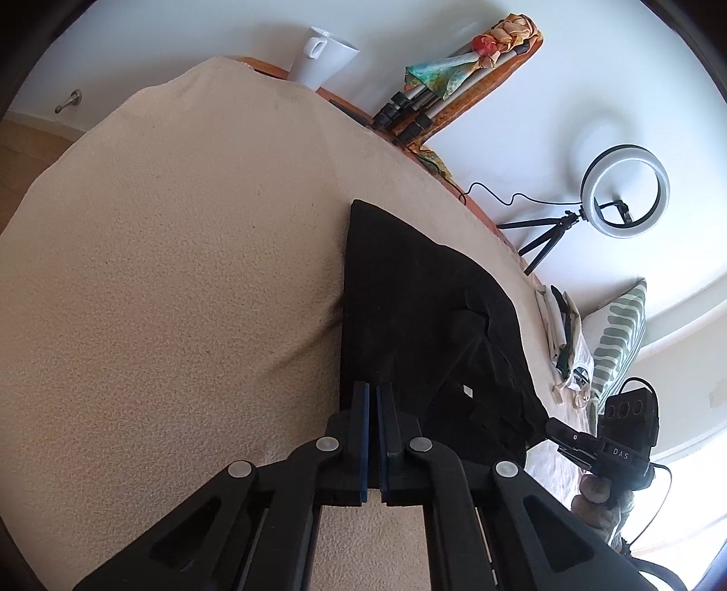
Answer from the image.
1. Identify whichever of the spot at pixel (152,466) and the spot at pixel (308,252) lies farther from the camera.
The spot at pixel (308,252).
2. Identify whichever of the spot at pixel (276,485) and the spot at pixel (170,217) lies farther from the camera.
The spot at pixel (170,217).
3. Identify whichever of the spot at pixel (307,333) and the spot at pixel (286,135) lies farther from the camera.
The spot at pixel (286,135).
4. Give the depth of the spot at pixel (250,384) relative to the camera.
12.6cm.
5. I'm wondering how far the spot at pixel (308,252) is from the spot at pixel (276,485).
15.3cm.
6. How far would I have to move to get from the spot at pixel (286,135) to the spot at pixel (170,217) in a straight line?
15.4cm.
